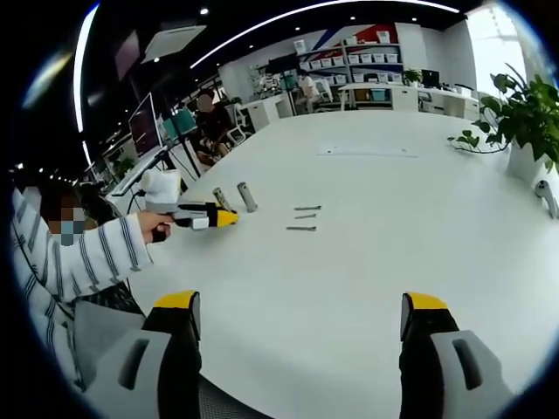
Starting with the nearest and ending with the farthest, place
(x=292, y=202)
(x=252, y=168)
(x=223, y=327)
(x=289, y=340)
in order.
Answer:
1. (x=289, y=340)
2. (x=223, y=327)
3. (x=292, y=202)
4. (x=252, y=168)

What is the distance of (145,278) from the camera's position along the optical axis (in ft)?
1.02

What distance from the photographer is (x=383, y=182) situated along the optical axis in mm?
351

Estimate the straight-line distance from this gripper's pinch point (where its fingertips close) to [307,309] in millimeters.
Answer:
100

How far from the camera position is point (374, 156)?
439 millimetres

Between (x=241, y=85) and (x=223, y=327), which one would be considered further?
(x=241, y=85)

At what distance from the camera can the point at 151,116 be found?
0.48 meters

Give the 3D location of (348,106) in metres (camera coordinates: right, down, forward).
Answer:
(1.505, -2.862, 4.155)

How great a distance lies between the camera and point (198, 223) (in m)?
0.30

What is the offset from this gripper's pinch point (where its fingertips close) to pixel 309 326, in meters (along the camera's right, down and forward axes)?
(0.018, 0.071, 0.064)

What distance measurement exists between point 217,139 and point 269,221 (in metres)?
2.25

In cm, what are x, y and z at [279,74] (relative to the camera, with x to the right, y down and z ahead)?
(-25.7, -314.7, 331.4)

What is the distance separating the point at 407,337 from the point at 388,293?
5.86 inches

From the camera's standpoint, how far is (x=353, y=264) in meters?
0.24

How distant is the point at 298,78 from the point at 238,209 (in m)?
4.39

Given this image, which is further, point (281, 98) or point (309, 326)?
point (281, 98)

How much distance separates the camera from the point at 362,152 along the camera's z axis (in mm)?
472

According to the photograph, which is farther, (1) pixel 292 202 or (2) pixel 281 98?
(2) pixel 281 98

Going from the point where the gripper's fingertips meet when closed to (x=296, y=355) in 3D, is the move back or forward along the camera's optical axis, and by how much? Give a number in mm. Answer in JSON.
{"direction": "forward", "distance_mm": 38}

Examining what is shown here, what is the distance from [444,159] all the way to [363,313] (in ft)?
1.51

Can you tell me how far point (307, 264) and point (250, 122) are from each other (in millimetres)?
3773

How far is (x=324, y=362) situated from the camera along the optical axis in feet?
0.49

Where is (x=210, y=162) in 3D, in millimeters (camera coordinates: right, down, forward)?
(-1047, -659, 2164)

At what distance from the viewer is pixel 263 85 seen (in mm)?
3917

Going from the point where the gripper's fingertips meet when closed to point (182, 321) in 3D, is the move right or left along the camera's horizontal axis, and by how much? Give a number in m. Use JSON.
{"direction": "left", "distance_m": 0.055}

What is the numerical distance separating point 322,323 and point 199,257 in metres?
0.26

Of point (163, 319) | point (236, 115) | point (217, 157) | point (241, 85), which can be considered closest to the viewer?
point (163, 319)
